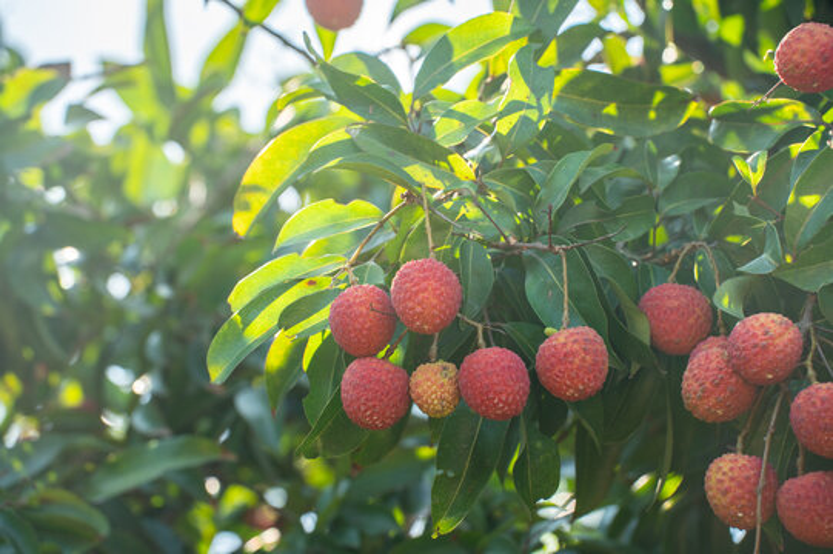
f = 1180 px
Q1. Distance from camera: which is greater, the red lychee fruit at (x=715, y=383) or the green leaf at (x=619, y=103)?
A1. green leaf

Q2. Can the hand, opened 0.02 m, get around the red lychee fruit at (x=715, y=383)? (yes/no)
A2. no

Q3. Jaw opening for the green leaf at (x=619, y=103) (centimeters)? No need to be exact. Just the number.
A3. 3

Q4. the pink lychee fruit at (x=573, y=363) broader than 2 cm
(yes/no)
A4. yes

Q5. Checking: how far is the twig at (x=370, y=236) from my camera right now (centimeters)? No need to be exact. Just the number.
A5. 53

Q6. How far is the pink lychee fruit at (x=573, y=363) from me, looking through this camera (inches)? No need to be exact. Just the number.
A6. 19

